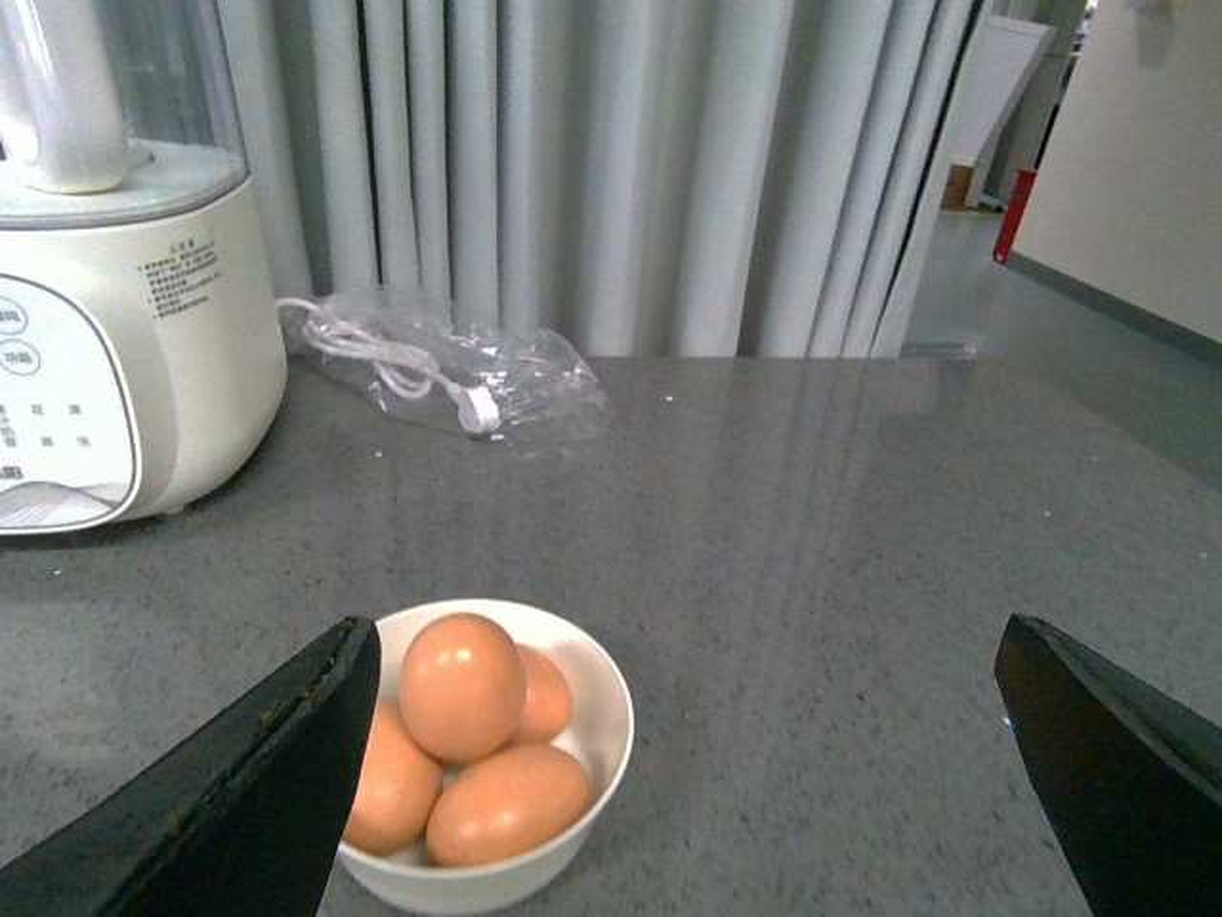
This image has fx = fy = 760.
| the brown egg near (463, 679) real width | 4 cm |
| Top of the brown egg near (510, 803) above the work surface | 4 cm |
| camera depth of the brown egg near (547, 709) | 29 cm |
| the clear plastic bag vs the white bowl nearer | The white bowl |
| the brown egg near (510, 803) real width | 3 cm |
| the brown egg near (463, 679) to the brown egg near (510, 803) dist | 4 cm |
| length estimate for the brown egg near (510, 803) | 5 cm |
